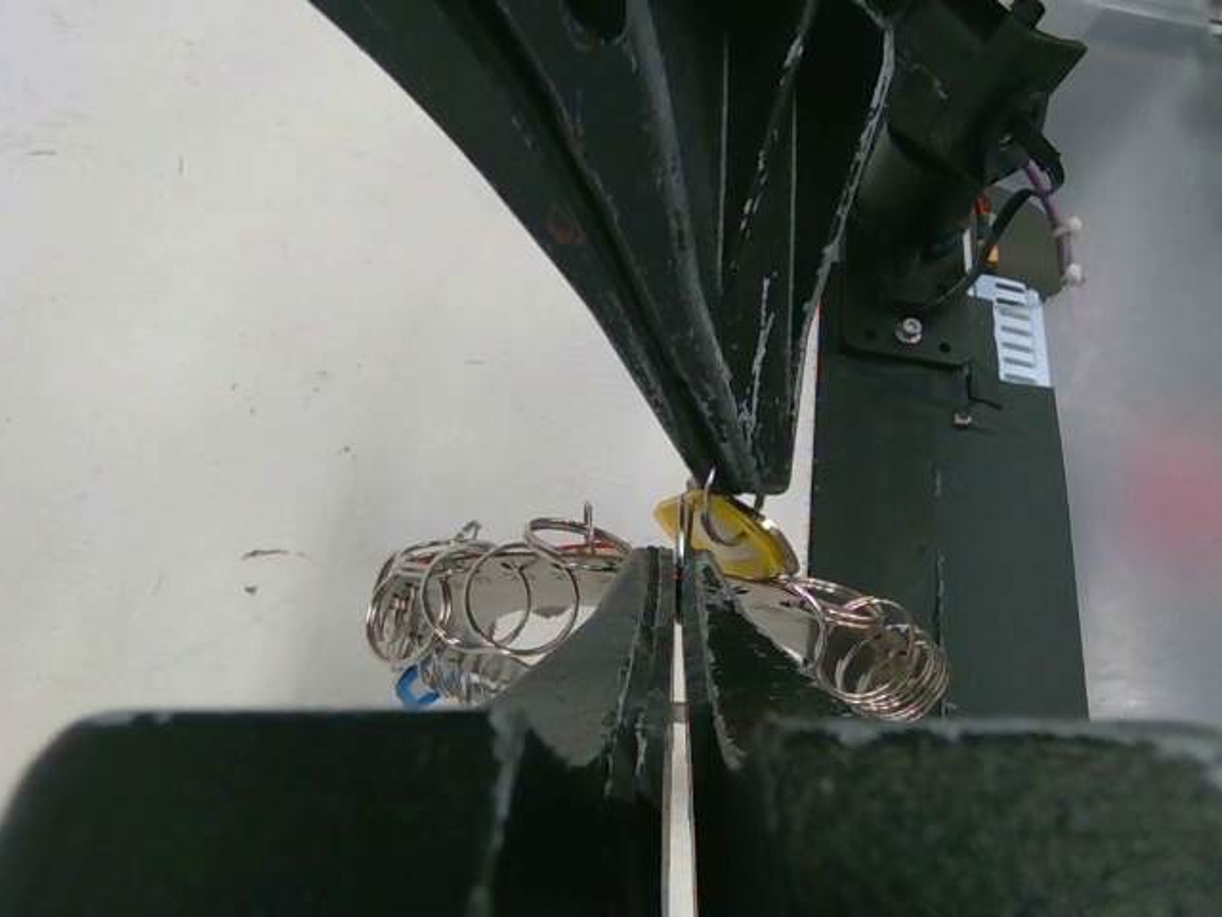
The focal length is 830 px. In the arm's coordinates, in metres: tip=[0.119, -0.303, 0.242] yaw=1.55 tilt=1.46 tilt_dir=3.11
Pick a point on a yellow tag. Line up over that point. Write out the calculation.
Yellow tag: pixel (758, 554)
Spot straight below the gripper: (613, 799)
Offset right in the picture: about 0.015 m
Offset up in the picture: about 0.003 m
Picture right, in the arm's axes = (cos(yaw), sin(yaw)) = (cos(1.55), sin(1.55)) = (0.021, 1.000)
Picture up, in the arm's axes = (-sin(yaw), cos(yaw)) = (-1.000, 0.021)
Move = offset right * picture right + offset up * picture up = 0.015 * (0.021, 1.000) + 0.003 * (-1.000, 0.021) = (-0.003, 0.015) m
Target = tip + move = (0.119, -0.303) + (-0.003, 0.015) = (0.116, -0.288) m
Length of the move = sqrt((-0.003)^2 + 0.015^2) = 0.015 m
Lined up before the move (within 0.02 m)? 0.015 < 0.02, so yes
